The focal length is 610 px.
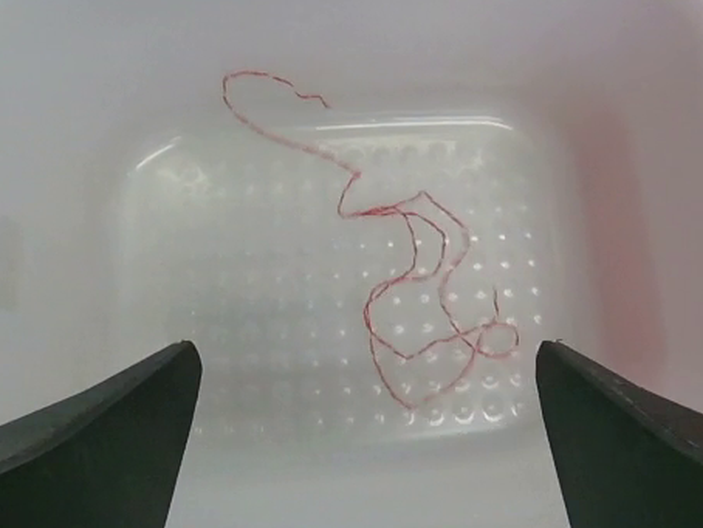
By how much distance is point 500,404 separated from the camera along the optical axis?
13.72 inches

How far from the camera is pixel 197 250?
38.0cm

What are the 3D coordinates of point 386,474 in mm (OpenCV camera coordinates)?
(20, 121, 346)

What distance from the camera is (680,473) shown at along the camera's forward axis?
0.260ft

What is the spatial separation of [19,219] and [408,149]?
0.726 feet

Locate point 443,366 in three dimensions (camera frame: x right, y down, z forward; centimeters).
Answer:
(5.5, 6.0, 35.6)

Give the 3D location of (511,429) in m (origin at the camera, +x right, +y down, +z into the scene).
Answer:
(0.093, 0.096, 0.346)

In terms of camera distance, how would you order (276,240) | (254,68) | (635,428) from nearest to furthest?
(635,428)
(254,68)
(276,240)

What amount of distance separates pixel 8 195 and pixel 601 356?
31.5 cm

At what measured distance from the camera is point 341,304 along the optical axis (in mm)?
369

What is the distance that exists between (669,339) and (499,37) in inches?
6.91

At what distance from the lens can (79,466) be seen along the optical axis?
92 millimetres

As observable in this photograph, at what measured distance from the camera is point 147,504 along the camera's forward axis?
117 millimetres

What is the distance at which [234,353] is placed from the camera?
0.36 meters

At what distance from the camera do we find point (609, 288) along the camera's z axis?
0.33 m

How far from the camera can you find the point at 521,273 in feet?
1.20

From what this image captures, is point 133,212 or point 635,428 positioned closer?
point 635,428

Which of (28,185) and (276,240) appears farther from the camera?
(276,240)

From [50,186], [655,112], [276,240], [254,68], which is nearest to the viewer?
[655,112]

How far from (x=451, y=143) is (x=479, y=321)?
0.11 metres

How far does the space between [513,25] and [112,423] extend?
285 millimetres

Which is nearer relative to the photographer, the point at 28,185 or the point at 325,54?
the point at 28,185

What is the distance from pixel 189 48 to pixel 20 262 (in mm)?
136
